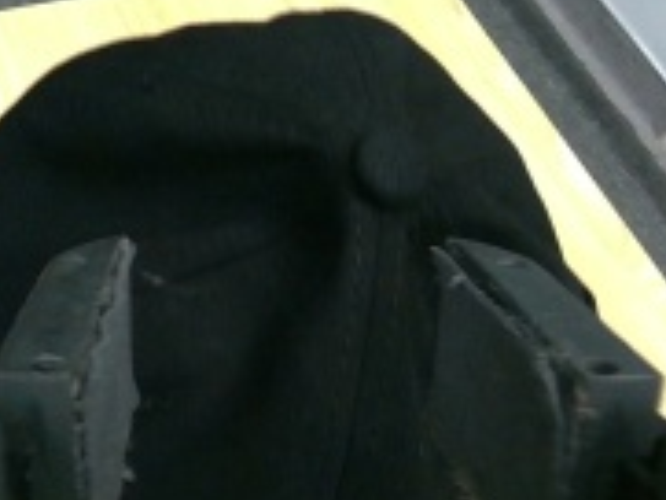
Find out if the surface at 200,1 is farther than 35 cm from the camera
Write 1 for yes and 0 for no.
1
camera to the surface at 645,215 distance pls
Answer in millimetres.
~1480 mm
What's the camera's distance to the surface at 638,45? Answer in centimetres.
~155 cm
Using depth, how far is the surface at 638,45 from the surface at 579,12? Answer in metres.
~0.13 m
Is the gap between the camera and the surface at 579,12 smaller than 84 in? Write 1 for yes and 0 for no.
1
